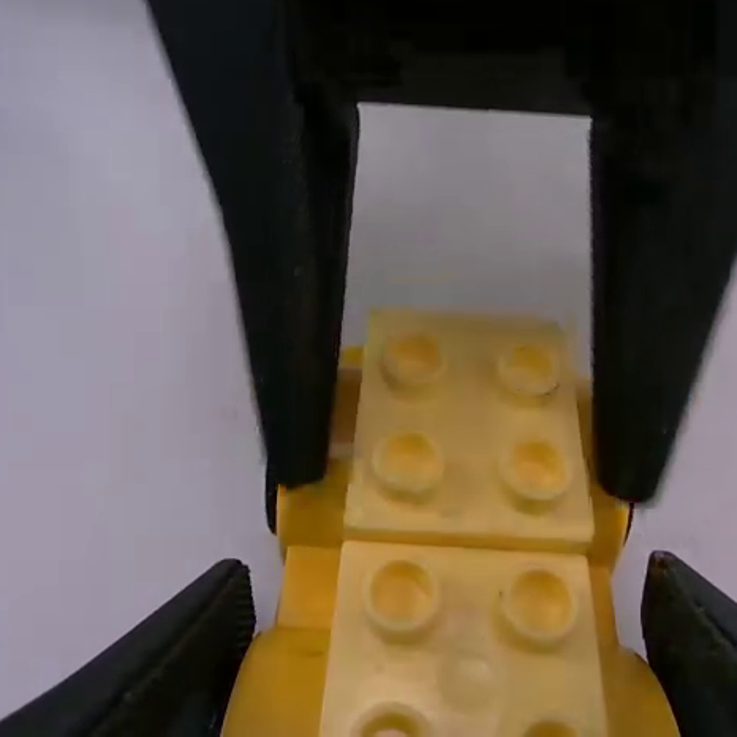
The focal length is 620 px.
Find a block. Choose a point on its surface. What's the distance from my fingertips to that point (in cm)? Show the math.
Where the fingertips would meet: pixel (444, 592), depth ≈ 9.5 cm
Block: pixel (457, 641), depth ≈ 6.9 cm
Ahead = object depth − fingertip depth = 6.9 − 9.5 = -2.6 cm
Right of the fingertips ≈ 0.1 cm
Down from the fingertips ≈ -0.4 cm
Total distance = √(ahead² + right² + down²) = √((-2.6)² + 0.1² + (-0.4)²) = 2.6 cm
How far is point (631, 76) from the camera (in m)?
0.08
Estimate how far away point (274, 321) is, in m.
0.07
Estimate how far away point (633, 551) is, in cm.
12.3
